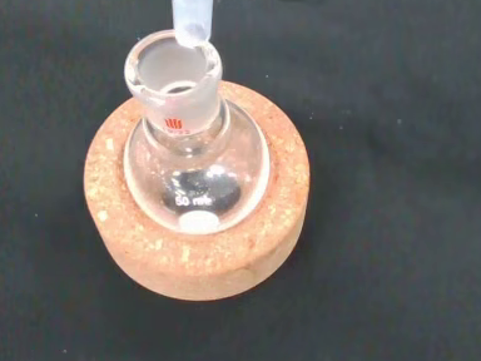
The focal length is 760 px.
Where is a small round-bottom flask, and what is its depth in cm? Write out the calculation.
Pixel: (194, 152)
Opposite edges: (133, 131), (262, 133)
Size in pixels = √((262 - 133)² + (133 - 131)²) = 129 px
Physical size ≈ 4.3 cm
Depth = focal length × physical size / size in pixels = 760 × 4.3 / 129 = 25.3 cm
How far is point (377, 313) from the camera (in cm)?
28.7
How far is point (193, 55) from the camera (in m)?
0.223
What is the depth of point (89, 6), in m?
0.333
